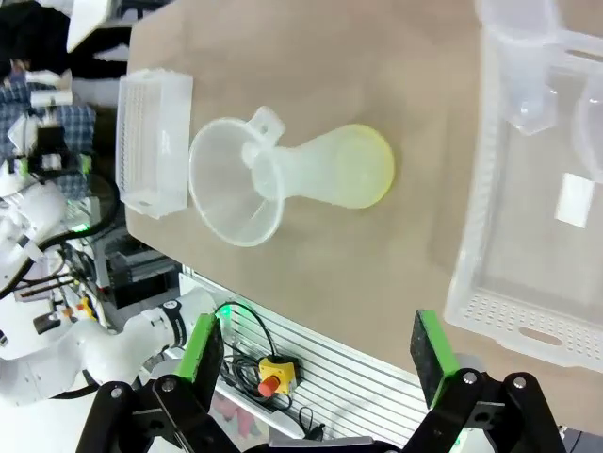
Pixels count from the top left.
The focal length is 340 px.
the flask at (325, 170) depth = 31.1 cm.
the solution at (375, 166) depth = 37.2 cm.
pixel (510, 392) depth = 8.1 cm.
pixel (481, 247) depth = 34.7 cm.
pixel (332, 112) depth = 43.3 cm.
